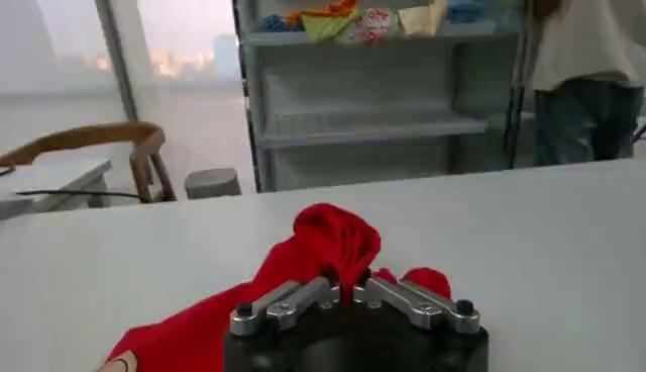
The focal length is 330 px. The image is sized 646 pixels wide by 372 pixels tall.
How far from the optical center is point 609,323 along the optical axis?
0.28 metres

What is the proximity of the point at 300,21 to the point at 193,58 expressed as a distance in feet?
2.49

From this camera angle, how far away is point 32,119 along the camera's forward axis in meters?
1.70

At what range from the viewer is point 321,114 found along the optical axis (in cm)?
157.4

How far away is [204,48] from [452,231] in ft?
5.34

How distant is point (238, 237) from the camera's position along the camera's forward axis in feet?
1.49

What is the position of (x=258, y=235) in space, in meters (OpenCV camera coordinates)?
(-0.089, 0.061, 0.457)

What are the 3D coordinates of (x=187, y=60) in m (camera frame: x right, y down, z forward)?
(-0.689, -0.654, 1.668)

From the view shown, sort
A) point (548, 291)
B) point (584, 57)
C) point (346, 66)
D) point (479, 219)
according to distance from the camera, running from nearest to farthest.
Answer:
point (548, 291), point (479, 219), point (584, 57), point (346, 66)

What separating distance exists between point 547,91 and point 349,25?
0.71 meters

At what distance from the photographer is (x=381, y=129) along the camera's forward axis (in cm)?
128.7

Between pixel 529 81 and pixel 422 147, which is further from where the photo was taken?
pixel 422 147

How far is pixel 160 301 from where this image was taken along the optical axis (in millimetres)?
340

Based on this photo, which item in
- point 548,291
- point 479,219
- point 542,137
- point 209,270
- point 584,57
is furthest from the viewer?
point 542,137

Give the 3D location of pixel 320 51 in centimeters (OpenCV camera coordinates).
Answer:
(-1.7, -62.7, 150.2)

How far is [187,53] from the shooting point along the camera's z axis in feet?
5.43

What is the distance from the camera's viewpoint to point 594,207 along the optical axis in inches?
18.60

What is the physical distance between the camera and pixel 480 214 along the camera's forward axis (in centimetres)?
47.2

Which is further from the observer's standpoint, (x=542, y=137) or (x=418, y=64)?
(x=418, y=64)

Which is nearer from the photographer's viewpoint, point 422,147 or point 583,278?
point 583,278

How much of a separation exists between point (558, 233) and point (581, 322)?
164 mm

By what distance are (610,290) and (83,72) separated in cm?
210.1

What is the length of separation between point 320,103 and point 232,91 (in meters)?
0.49
